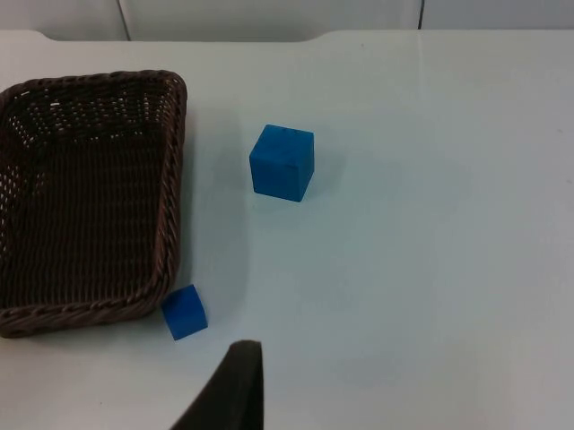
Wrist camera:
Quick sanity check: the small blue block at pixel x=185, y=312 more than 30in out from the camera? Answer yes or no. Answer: no
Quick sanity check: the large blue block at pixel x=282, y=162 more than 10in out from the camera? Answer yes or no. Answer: yes
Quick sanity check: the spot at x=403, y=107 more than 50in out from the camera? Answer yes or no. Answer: no
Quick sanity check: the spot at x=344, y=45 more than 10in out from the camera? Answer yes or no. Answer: yes
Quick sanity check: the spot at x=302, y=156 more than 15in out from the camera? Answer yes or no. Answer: yes
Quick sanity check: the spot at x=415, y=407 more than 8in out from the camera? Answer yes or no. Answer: yes
